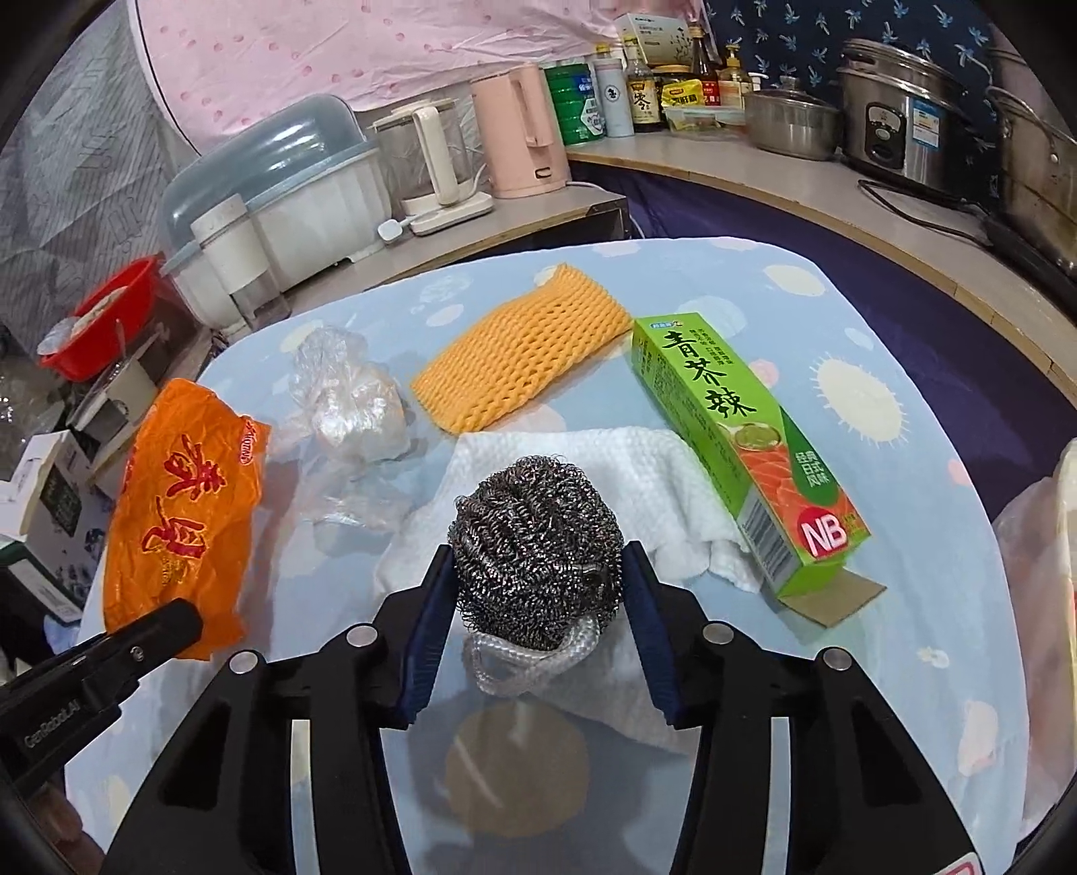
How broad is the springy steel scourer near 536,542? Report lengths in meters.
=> 0.042 m
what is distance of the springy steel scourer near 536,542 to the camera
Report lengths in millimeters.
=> 102 mm
